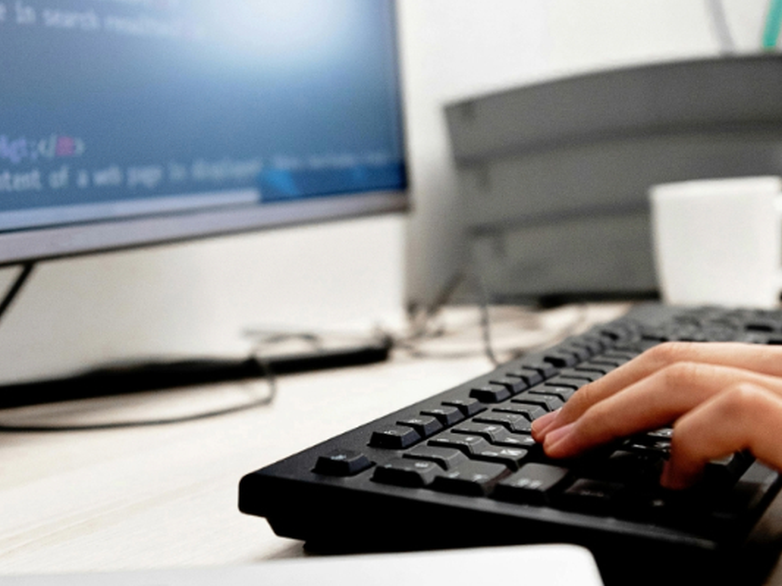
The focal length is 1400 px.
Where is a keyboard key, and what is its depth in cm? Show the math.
Position in the image: (530, 483)
Opposite edges: (493, 497), (568, 472)
Size in pixels = sqrt((568 - 493)^2 + (497 - 472)^2) = 79 px
Actual size: about 2.6 cm
Distance = focal length * actual size / size in pixels = 1400 * 2.6 / 79 = 46.1 cm
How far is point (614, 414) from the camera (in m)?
0.491
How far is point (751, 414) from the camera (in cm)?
46.1
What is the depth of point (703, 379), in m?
0.486
